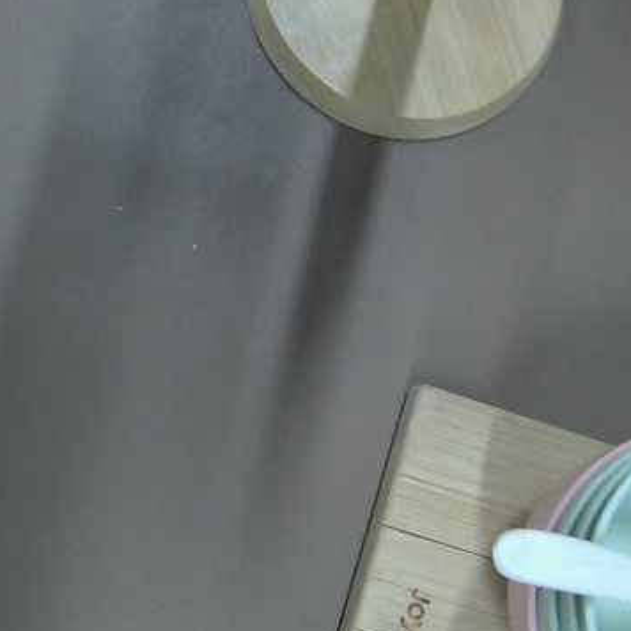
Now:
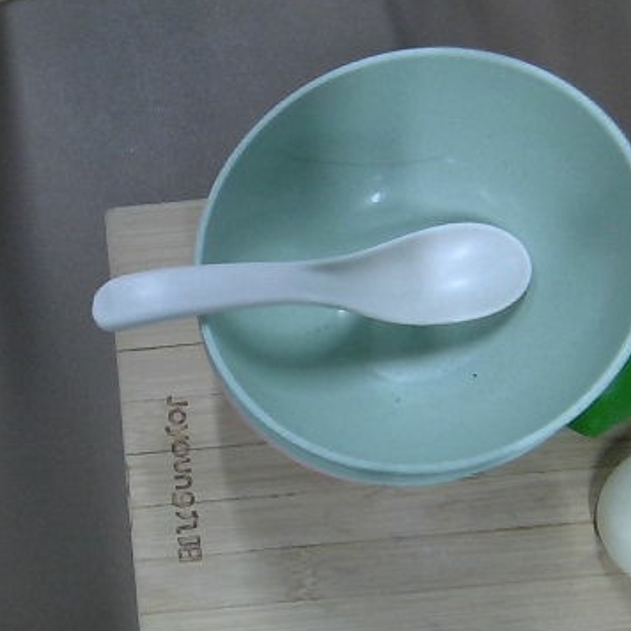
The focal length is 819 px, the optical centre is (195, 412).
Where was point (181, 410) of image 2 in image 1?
[421, 606]
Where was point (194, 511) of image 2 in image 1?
out of view
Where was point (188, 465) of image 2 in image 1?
out of view
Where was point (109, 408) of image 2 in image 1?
[345, 570]
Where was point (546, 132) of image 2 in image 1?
out of view
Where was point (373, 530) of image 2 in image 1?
out of view
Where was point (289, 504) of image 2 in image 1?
out of view
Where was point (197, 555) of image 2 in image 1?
out of view
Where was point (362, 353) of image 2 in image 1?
out of view
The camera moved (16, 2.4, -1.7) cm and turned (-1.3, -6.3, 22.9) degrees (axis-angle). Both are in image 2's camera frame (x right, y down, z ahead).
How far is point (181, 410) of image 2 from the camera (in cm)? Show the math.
Match in image 1: (421, 606)
Lens distortion: small
Without the rotation = (421, 606) rotated by (1.3, 6.3, -22.9) degrees = (575, 470)
Shift in x = 575 - 181 = 394 px
Pixels from centre = 575 - 195 = 380 px
Depth = (focal length * move right - pixels from centre * move ahead) / shift = (819 * 16 - 380 * (-1.7)) / 394 = (13104 - (-646)) / 394 = 13750 / 394 = 34.9 cm
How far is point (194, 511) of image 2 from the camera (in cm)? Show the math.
Match in image 1: out of view, so can't triangulate
Depth ~ 34.6 cm
